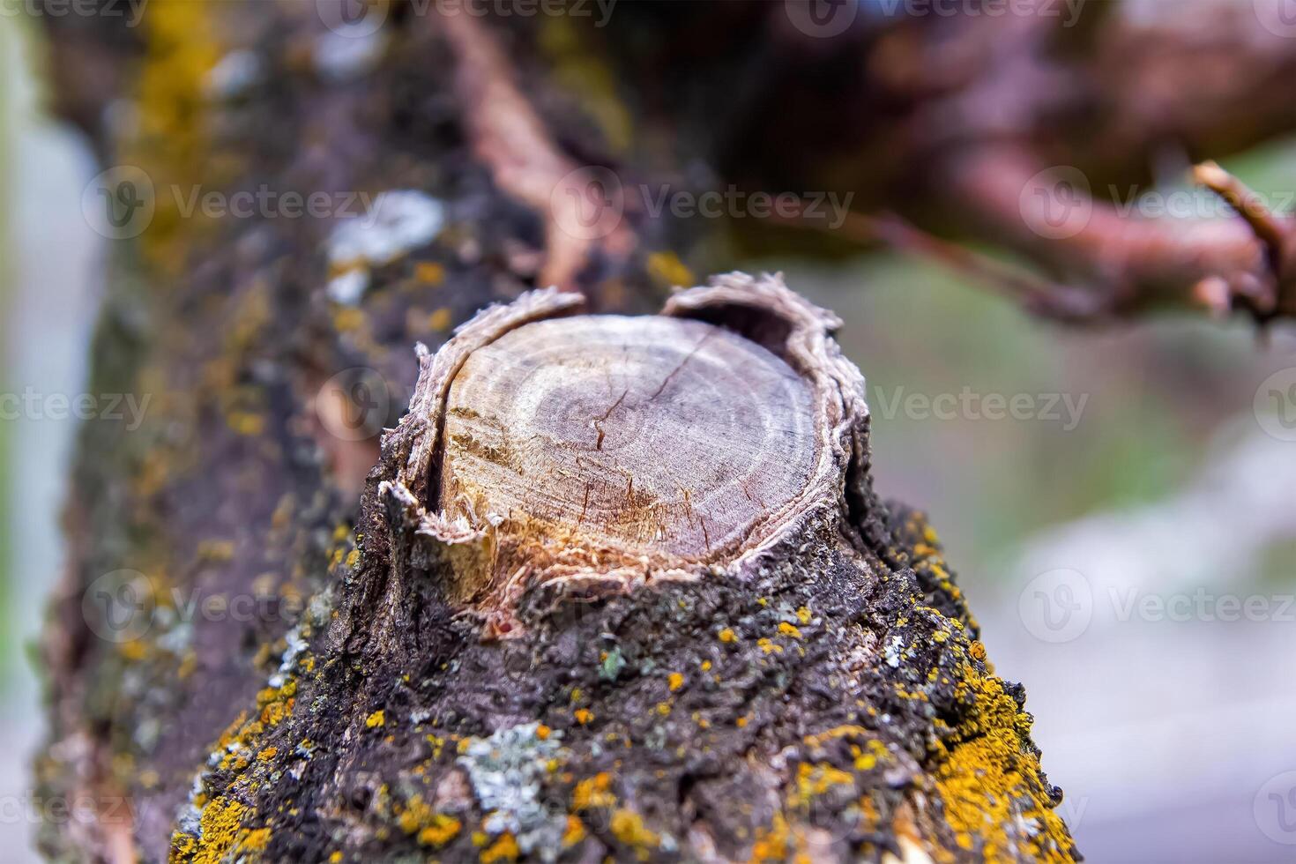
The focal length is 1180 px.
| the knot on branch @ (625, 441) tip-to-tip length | 1.7 in |
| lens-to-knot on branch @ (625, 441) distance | 4.0 in |
